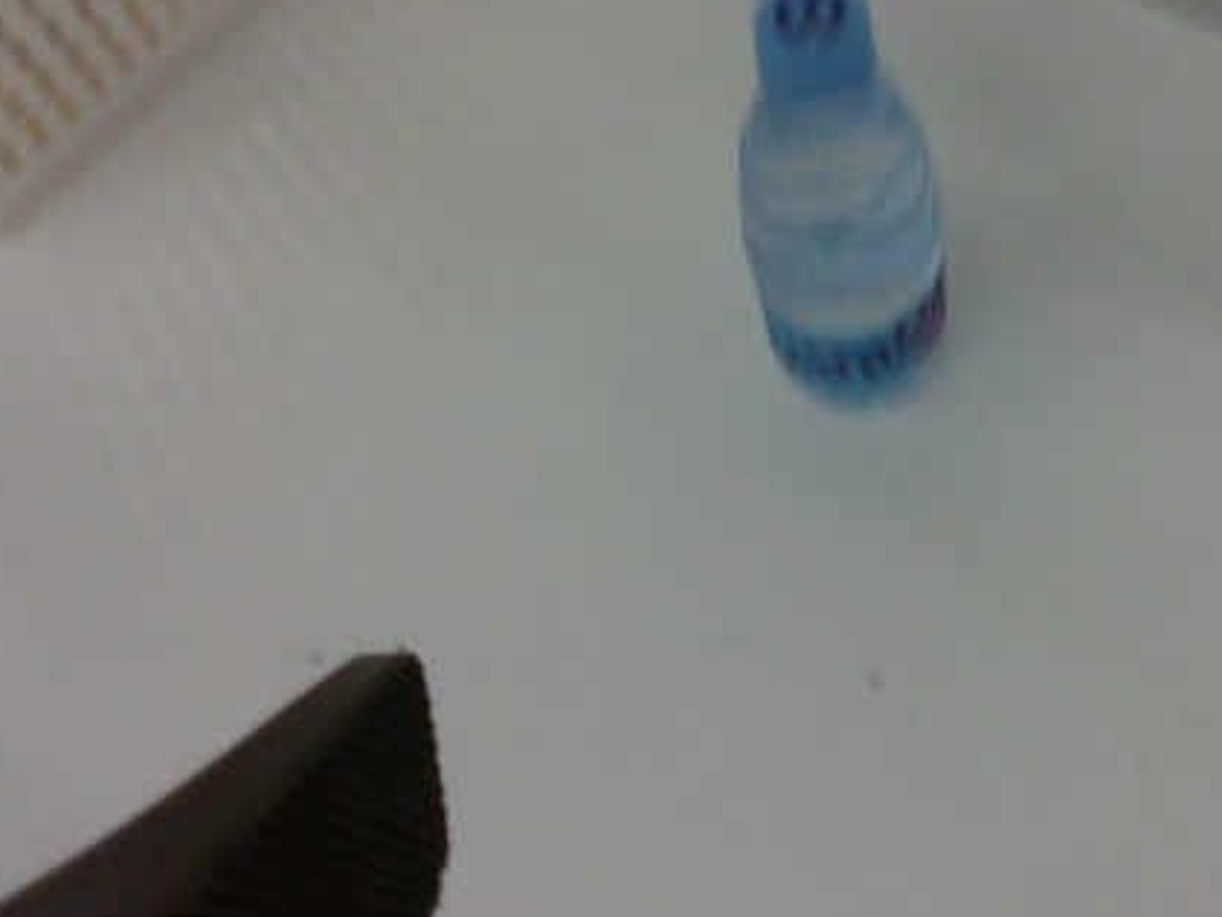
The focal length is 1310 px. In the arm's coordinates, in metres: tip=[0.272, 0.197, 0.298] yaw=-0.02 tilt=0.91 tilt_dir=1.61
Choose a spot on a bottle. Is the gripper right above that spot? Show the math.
Bottle: pixel (840, 198)
Spot straight below the gripper: below the picture
Gap right in the picture ~ -0.013 m
Gap up in the picture ~ 0.229 m
Picture right, in the arm's axes = (cos(yaw), sin(yaw)) = (cos(-0.02), sin(-0.02)) = (1.000, -0.020)
Picture up, in the arm's axes = (-sin(yaw), cos(yaw)) = (0.020, 1.000)
Move = gap right * picture right + gap up * picture up = -0.013 * (1.000, -0.020) + 0.229 * (0.020, 1.000) = (-0.008, 0.229) m
Target = tip + move = (0.272, 0.197) + (-0.008, 0.229) = (0.264, 0.426) m
Length of the move = sqrt((-0.008)**2 + 0.229**2) = 0.229 m
Lined up (within 0.02 m)? 0.229 >= 0.02, so no
